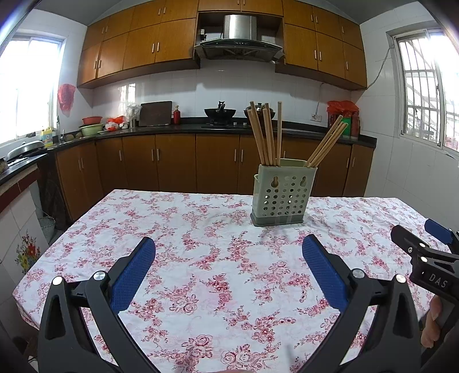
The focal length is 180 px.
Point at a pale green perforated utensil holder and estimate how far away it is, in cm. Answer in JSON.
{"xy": [281, 189], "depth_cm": 36.5}
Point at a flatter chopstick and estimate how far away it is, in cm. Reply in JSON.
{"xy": [258, 136], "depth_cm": 29.4}
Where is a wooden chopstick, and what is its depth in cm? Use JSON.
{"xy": [332, 130], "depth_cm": 31.8}
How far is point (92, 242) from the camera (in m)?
0.280
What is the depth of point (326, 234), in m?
0.360
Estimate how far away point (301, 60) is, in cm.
136.8
